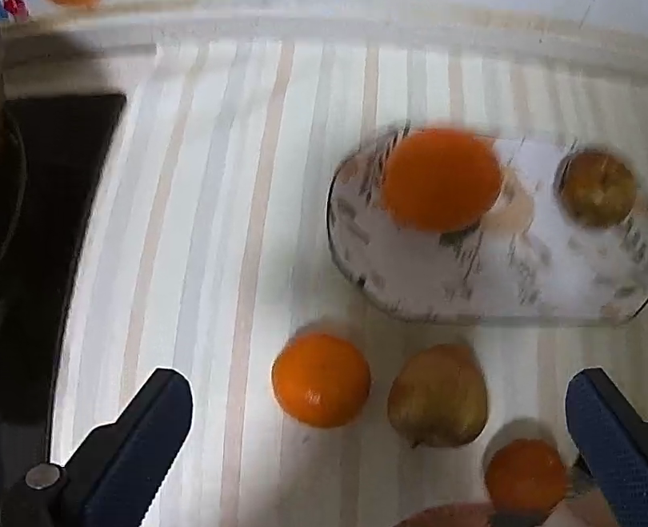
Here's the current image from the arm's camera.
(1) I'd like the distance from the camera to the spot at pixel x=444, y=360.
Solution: Roughly 290 millimetres.
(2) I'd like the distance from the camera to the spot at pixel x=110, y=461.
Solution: Roughly 80 millimetres.
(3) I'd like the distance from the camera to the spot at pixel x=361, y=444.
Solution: Roughly 322 millimetres.
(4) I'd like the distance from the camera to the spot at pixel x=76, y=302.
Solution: Roughly 362 millimetres.
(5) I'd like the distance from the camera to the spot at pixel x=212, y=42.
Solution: Roughly 445 millimetres.
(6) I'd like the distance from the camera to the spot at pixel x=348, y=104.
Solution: Roughly 418 millimetres.
